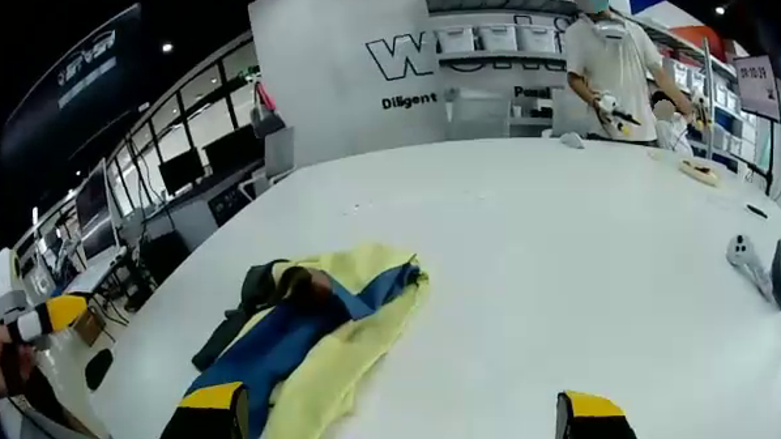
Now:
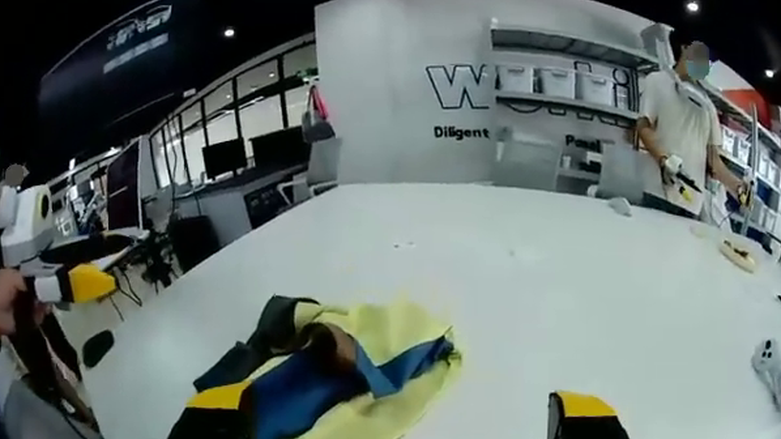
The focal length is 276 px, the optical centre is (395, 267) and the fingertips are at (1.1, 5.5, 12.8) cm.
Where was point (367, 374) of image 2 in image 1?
[345, 299]
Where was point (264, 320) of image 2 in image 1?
[246, 288]
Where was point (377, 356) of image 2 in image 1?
[352, 286]
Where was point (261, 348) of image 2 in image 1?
[248, 307]
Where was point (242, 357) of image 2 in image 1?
[231, 320]
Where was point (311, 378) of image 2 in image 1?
[295, 319]
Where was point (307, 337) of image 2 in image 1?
[286, 288]
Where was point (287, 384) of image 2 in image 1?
[276, 328]
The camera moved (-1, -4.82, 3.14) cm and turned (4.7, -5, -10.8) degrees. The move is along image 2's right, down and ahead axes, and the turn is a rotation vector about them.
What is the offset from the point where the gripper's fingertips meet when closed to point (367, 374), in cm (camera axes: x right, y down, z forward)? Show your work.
Match in image 1: (345, 299)
Lens distortion: too large to triangulate
Depth by eye: about 21.5 cm
Right of the camera: about -2.3 cm
Down from the camera: about 8.8 cm
Offset = (right, down, depth) - fingertips = (-2.3, 8.8, 21.5) - (1.1, 5.5, 12.8) = (-3.4, 3.3, 8.7) cm
Between the fingers? no
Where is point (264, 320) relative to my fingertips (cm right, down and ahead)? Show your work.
Match in image 1: (246, 288)
Lens distortion: too large to triangulate
Depth by eye: about 31.2 cm
Right of the camera: about -16.4 cm
Down from the camera: about 6.7 cm
Offset = (right, down, depth) - fingertips = (-16.4, 6.7, 31.2) - (1.1, 5.5, 12.8) = (-17.5, 1.2, 18.4) cm
Between the fingers? no
